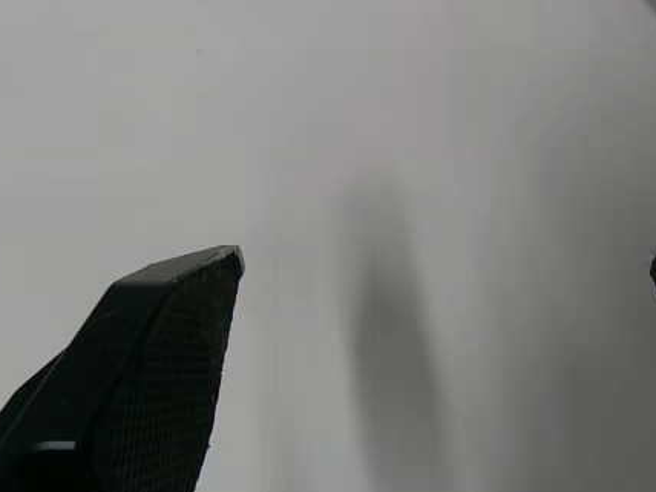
Input: What distance is the surface at [541, 291] from the camera at? No need to be exact. Write numbers in words.
Output: Fourteen centimetres
Input: Give an estimate of the distance between the surface at [138, 417] and the surface at [541, 291]. No need to be exact. Write numbers in words.
Output: Ten centimetres
Input: What's the camera depth reading for the surface at [517, 203]? No need to be exact. Write numbers in words.
Output: Fifteen centimetres
Input: i need the depth for the surface at [345, 374]
No need to be exact. Write numbers in words.
Output: Fourteen centimetres
Input: The surface at [442, 299] — depth? No need to be exact. Write numbers in words.
Output: Fourteen centimetres
Input: The surface at [368, 402] is less than 5.9 centimetres from camera, true? Return a boolean.
Output: False
Input: Find the depth of the surface at [359, 278]. No need to be exact. Write numbers in words.
Output: Fifteen centimetres
Input: Report the point-to-point distance between the surface at [368, 402] and the surface at [517, 203]. No need to be exact. Write numbers in words.
Output: Six centimetres
